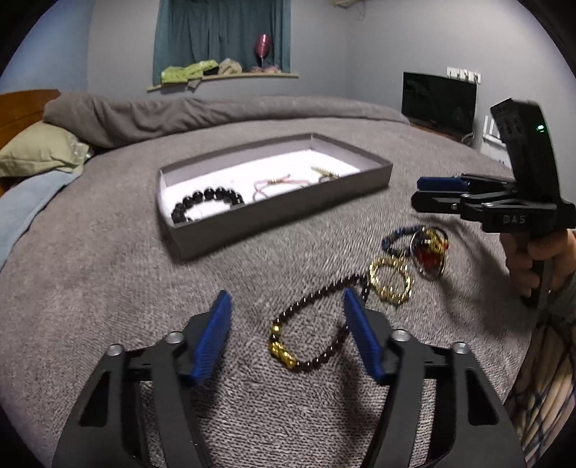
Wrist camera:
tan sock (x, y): Not in this picture.
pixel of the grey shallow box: 274,220
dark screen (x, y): 437,101
